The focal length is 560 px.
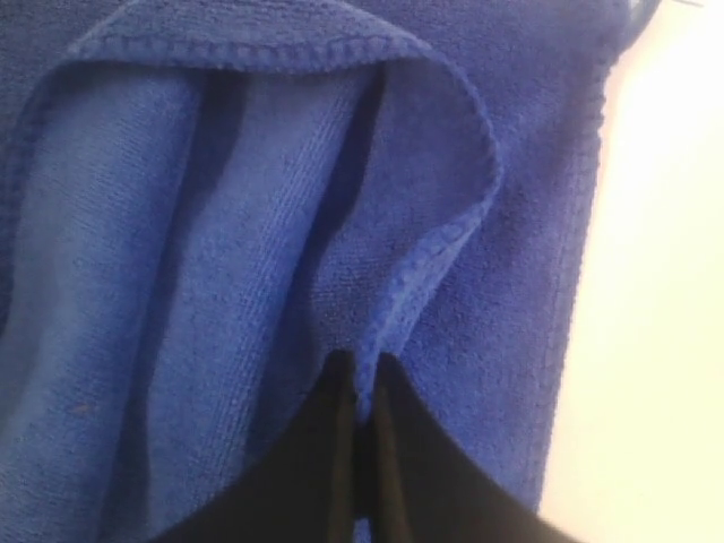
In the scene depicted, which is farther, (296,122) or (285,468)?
(296,122)

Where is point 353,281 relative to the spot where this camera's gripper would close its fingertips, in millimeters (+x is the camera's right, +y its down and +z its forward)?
(-1, -24, 6)

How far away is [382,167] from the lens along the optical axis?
132 mm

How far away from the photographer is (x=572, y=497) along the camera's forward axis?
5.43 inches

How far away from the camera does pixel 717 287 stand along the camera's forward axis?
5.28 inches

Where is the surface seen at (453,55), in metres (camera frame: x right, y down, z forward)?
(0.022, -0.045, 0.131)

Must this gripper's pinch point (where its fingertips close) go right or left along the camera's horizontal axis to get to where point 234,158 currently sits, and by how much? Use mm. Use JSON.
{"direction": "left", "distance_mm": 29}

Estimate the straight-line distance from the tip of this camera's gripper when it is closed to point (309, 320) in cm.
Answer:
2.1

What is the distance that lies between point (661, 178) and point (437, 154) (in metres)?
0.055

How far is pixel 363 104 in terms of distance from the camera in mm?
132

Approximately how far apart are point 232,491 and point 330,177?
7.9cm

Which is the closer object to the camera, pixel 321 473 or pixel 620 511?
pixel 321 473

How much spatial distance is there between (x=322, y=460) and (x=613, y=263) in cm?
9.4

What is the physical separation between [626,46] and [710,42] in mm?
24

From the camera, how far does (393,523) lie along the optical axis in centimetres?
6.2

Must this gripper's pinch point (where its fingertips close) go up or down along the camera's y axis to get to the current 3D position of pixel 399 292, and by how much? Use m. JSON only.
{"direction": "up", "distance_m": 0.022}

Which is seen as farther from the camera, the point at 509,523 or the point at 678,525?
the point at 678,525

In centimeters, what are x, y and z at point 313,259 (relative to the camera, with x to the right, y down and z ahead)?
(-1.1, 0.3, 13.1)

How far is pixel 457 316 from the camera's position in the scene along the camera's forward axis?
131 millimetres

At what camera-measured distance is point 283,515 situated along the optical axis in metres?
0.063

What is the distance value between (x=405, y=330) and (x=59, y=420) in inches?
3.05

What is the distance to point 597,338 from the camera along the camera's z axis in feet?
0.450

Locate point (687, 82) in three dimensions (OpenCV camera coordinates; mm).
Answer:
(78, -40, 135)

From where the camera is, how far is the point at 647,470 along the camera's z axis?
13.6 cm

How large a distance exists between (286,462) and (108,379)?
0.225 feet
